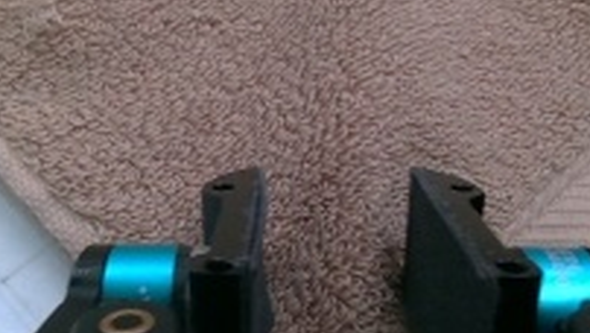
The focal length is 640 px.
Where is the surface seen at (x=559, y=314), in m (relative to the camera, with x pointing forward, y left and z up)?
(0.076, -0.032, -0.018)

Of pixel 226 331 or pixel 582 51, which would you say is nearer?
pixel 226 331

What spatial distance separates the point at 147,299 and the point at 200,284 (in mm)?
13

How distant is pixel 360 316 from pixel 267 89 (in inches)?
2.02

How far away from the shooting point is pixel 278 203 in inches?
4.23

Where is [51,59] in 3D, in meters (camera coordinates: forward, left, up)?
(0.124, 0.048, 0.021)

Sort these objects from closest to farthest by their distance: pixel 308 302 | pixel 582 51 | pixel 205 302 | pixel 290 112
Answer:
pixel 205 302
pixel 308 302
pixel 290 112
pixel 582 51

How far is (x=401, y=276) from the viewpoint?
10.1 cm

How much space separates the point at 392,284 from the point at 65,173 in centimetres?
5.7

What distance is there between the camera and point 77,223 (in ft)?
0.326

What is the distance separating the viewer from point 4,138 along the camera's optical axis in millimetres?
108

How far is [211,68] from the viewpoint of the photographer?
13.0cm

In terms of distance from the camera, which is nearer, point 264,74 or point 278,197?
point 278,197

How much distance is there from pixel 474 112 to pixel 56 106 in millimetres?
82

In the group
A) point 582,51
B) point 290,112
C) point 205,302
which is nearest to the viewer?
point 205,302

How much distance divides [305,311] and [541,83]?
7.9 cm

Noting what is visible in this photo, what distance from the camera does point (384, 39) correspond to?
0.141 metres

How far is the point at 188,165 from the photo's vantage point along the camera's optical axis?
11.1cm

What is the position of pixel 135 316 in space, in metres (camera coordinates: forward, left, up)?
(0.070, 0.018, -0.017)

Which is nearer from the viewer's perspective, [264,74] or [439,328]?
[439,328]

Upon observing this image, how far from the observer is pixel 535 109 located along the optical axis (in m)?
0.134

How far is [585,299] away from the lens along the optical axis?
7.7cm

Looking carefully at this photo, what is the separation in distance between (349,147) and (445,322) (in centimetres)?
4.3
